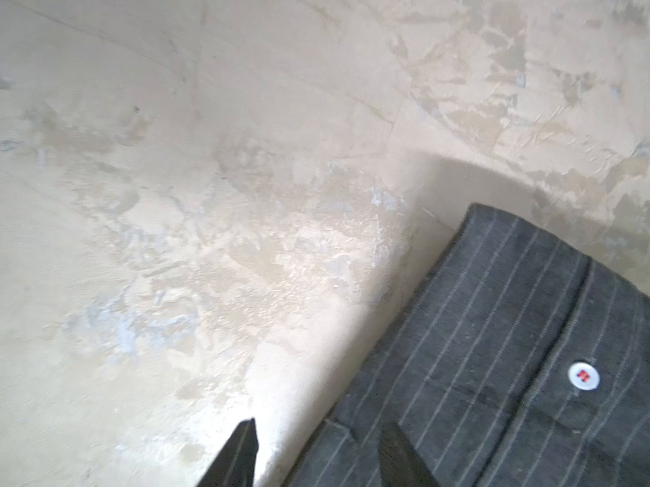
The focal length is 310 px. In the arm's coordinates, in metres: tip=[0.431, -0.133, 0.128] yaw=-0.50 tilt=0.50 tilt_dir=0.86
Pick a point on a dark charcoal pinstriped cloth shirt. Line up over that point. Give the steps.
Dark charcoal pinstriped cloth shirt: at (636, 461)
Where the gripper would land: (295, 349)
Error right in the image ≈ 0.177 m
Error up in the image ≈ -0.046 m
Image right, in the arm's axes = (cos(yaw), sin(yaw)) = (cos(-0.50), sin(-0.50)) = (0.878, -0.479)
Image up, in the arm's axes = (-sin(yaw), cos(yaw)) = (0.479, 0.878)
Move = error right * image right + error up * image up = 0.177 * (0.878, -0.479) + (-0.046) * (0.479, 0.878) = (0.133, -0.125) m
New position = tip + move = (0.431, -0.133) + (0.133, -0.125) = (0.564, -0.258) m
Distance to move = sqrt(0.133^2 + (-0.125)^2) = 0.183 m
Already lined up (within 0.02 m)? 0.183 >= 0.02, so no
